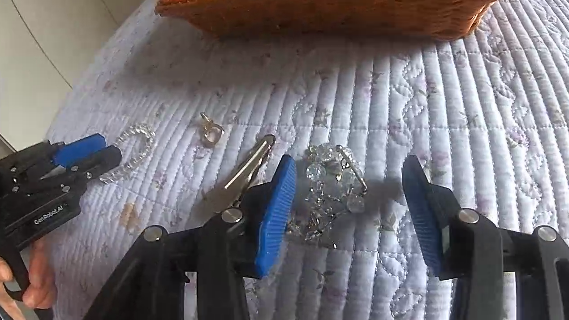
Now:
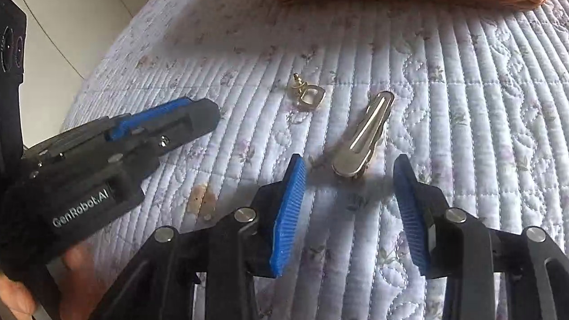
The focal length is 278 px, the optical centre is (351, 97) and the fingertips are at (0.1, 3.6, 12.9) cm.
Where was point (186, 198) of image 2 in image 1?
[120, 213]
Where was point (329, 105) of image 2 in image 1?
[226, 143]
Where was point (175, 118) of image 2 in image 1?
[94, 159]
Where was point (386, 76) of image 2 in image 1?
[276, 118]
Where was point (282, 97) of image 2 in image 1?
[195, 132]
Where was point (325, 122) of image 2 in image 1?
[220, 159]
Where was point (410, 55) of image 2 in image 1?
[303, 96]
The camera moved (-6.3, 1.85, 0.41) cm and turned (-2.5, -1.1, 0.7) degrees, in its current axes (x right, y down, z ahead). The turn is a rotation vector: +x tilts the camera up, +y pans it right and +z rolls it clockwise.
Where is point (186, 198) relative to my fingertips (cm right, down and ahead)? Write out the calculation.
Match in image 1: (120, 213)
Lens distortion: too large to triangulate
Estimated depth: about 13.5 cm
Right of the camera: about -9.7 cm
Down from the camera: about 6.0 cm
From the fingertips = (right, down, depth) - fingertips = (-9.7, 6.0, 13.5) - (0.1, 3.6, 12.9) = (-9.8, 2.4, 0.6) cm
Would closing now pinch that exact spot? no
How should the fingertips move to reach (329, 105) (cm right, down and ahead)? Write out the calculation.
Match in image 1: (226, 143)
Lens distortion: too large to triangulate
Estimated depth: about 15.8 cm
Right of the camera = (x - centre x) * depth / focal length = (329 - 351) * 15.8 / 278 = -1.3 cm
Down from the camera = (y - centre y) * depth / focal length = (105 - 97) * 15.8 / 278 = 0.5 cm
From the fingertips = (right, down, depth) - fingertips = (-1.3, 0.5, 15.8) - (0.1, 3.6, 12.9) = (-1.4, -3.1, 2.9) cm
Would closing now pinch that exact spot? no
